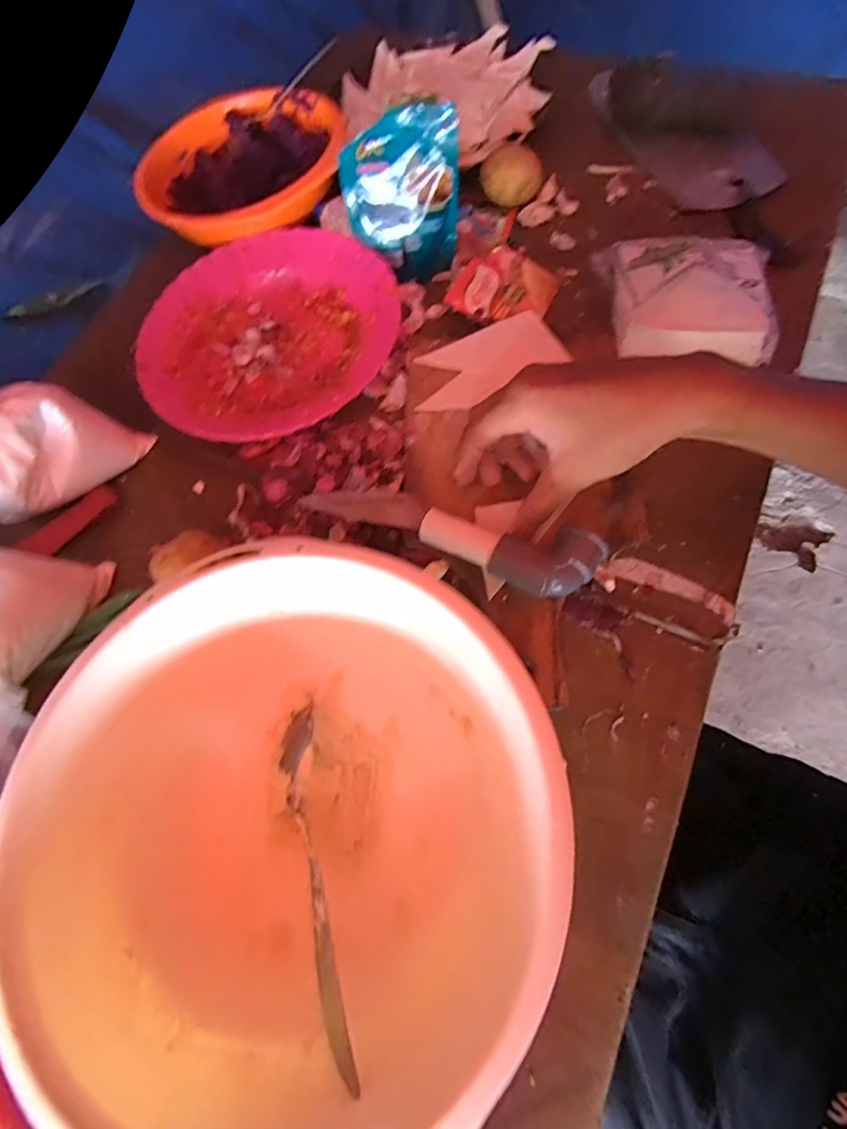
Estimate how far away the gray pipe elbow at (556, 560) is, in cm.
32.1
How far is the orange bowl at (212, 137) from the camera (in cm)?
49.4
